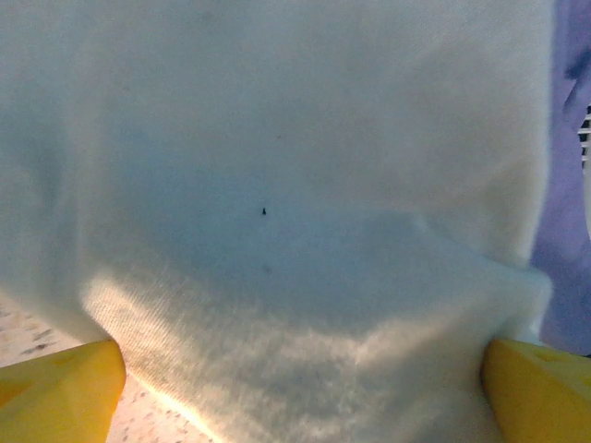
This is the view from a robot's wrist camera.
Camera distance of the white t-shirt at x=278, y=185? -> About 3.9 in.
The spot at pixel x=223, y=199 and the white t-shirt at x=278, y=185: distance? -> They're about 0.6 in apart.
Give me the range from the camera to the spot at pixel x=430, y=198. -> That's 3.9 in.
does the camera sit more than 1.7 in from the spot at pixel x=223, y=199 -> Yes.
